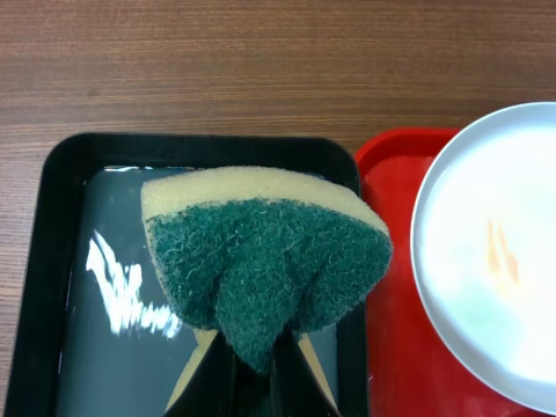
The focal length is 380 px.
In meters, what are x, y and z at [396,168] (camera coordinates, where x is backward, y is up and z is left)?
(-0.267, 0.028, -0.082)

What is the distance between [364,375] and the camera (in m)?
0.199

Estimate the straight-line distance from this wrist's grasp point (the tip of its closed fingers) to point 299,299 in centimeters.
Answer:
2.3

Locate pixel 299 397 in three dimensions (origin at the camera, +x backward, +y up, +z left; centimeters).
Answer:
(-6.0, -3.0, -0.3)

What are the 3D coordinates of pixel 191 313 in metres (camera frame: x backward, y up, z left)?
(-0.077, -0.022, 0.018)

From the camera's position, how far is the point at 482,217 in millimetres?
262

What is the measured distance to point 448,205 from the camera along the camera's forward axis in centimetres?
26.2

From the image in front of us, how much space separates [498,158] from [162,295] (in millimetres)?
244

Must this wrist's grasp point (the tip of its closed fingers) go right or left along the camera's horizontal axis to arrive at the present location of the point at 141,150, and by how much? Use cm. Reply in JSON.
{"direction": "left", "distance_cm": 8.1}

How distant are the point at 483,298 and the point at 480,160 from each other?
9.3 cm

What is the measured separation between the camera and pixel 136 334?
0.759ft

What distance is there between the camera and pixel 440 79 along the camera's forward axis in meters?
0.291

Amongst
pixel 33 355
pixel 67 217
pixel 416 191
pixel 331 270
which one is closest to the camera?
pixel 331 270

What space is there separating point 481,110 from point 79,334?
0.320 metres

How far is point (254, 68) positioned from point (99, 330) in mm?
214

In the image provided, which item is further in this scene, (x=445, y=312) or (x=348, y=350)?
(x=445, y=312)

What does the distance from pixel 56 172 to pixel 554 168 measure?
0.325m

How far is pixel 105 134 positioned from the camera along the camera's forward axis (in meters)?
0.221

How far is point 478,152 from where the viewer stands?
0.264m

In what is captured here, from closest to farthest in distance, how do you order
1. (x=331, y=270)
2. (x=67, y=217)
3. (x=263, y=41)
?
(x=331, y=270) → (x=67, y=217) → (x=263, y=41)

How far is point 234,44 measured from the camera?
11.40 inches

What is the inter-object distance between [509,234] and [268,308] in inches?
9.48

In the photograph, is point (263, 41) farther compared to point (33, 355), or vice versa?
point (263, 41)

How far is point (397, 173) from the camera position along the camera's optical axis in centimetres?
26.6

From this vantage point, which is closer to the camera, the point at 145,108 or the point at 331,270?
the point at 331,270

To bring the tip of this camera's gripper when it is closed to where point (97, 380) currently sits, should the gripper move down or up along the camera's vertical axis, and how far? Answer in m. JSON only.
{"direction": "down", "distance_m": 0.072}

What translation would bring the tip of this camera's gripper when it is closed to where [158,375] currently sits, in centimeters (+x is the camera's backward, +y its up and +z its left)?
(-13.1, -6.9, 6.8)
